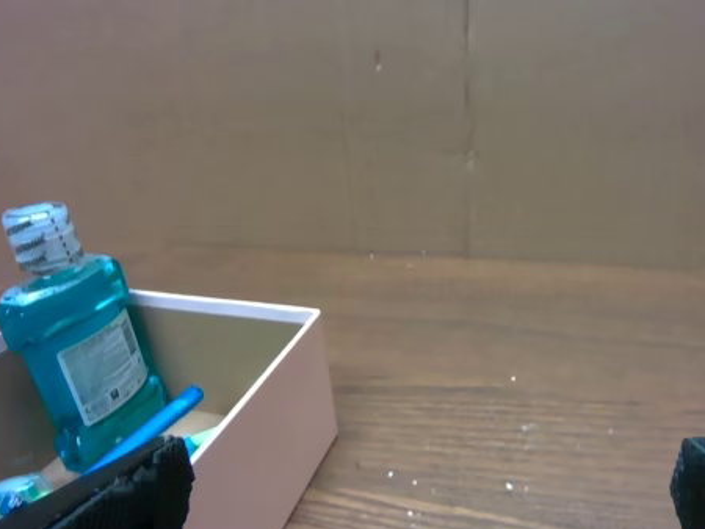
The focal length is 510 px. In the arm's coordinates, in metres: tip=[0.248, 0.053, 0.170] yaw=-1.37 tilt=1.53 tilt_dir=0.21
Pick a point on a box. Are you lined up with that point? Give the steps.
Box: at (235, 346)
Spot straight below the gripper: below the image
Offset right in the image ≈ -0.135 m
Offset up in the image ≈ 0.218 m
Image right, in the arm's axes = (cos(yaw), sin(yaw)) = (cos(-1.37), sin(-1.37)) = (0.199, -0.980)
Image up, in the arm's axes = (-sin(yaw), cos(yaw)) = (0.980, 0.199)
Move = offset right * image right + offset up * image up = -0.135 * (0.199, -0.980) + 0.218 * (0.980, 0.199) = (0.187, 0.176) m
Goal = tip + move = (0.248, 0.053) + (0.187, 0.176) = (0.435, 0.229) m
Length of the move = sqrt(0.187^2 + 0.176^2) = 0.257 m
Lined up (within 0.02 m)? 0.257 >= 0.02, so no
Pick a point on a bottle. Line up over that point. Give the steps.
Bottle: at (61, 318)
Spot straight below the gripper: below the image
Offset right in the image ≈ -0.213 m
Offset up in the image ≈ 0.177 m
Image right, in the arm's axes = (cos(yaw), sin(yaw)) = (cos(-1.37), sin(-1.37)) = (0.199, -0.980)
Image up, in the arm's axes = (-sin(yaw), cos(yaw)) = (0.980, 0.199)
Move = offset right * image right + offset up * image up = -0.213 * (0.199, -0.980) + 0.177 * (0.980, 0.199) = (0.131, 0.244) m
Goal = tip + move = (0.248, 0.053) + (0.131, 0.244) = (0.379, 0.297) m
Length of the move = sqrt(0.131^2 + 0.244^2) = 0.277 m
Lined up before the move (within 0.02 m)? 0.277 >= 0.02, so no
